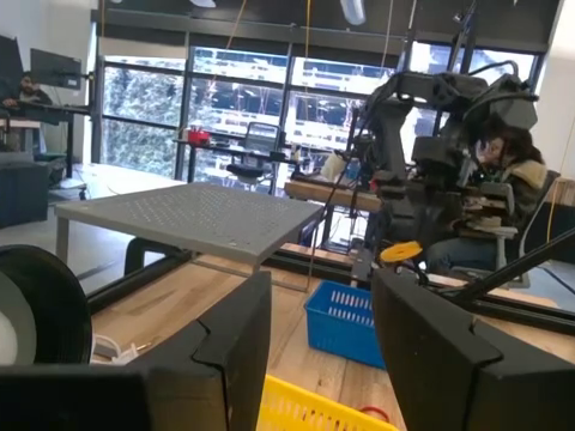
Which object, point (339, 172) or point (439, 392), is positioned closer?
point (439, 392)

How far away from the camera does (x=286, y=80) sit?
4103 mm

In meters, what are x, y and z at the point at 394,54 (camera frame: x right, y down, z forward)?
(1.077, -1.616, 3.880)

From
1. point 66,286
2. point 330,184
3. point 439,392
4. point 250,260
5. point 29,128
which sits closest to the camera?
point 439,392

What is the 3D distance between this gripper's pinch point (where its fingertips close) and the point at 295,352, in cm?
40.4

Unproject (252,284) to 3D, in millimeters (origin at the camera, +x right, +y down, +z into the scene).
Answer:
(-8, 17, 94)

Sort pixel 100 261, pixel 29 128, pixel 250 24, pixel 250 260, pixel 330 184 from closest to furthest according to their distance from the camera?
pixel 250 260 < pixel 330 184 < pixel 100 261 < pixel 29 128 < pixel 250 24

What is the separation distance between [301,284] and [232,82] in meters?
3.889

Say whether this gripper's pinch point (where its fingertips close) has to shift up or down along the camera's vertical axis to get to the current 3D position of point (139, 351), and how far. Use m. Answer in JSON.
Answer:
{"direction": "down", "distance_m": 0.134}

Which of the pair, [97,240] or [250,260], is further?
[97,240]

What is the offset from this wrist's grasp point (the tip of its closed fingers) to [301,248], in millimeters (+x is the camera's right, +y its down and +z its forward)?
(21, 57, 794)

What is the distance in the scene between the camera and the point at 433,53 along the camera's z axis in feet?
12.614

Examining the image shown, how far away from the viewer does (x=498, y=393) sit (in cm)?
5.3

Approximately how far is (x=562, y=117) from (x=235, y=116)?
320.6 centimetres

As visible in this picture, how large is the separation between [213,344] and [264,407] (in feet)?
0.997

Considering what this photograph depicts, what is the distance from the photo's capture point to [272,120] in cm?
415.9

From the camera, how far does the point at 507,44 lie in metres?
3.780

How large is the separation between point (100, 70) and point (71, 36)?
50.6 centimetres

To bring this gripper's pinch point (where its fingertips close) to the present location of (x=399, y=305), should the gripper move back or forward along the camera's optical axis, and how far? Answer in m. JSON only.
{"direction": "back", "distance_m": 0.024}

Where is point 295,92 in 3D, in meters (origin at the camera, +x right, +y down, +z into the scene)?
(0.084, -1.298, 4.113)

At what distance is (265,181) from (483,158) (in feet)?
12.301

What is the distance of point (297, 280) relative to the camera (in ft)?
2.364

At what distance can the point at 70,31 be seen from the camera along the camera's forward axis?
163.19 inches

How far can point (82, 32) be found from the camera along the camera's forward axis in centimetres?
425.0

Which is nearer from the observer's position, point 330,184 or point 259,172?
point 330,184

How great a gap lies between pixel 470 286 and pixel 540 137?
3.674m

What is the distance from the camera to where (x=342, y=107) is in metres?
4.026
